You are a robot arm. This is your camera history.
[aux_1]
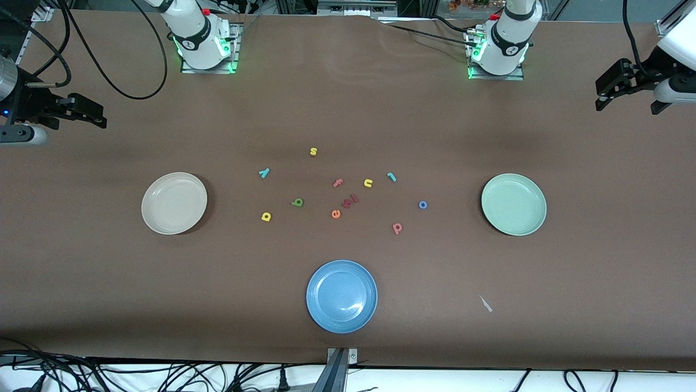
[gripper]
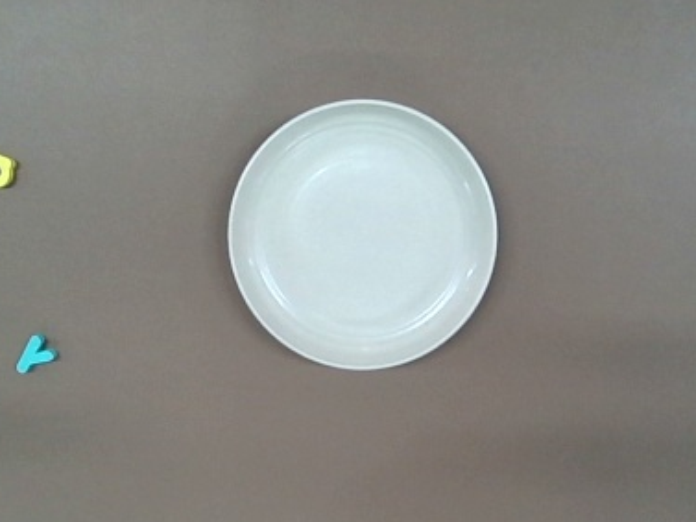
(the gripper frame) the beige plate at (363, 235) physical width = 198 millimeters.
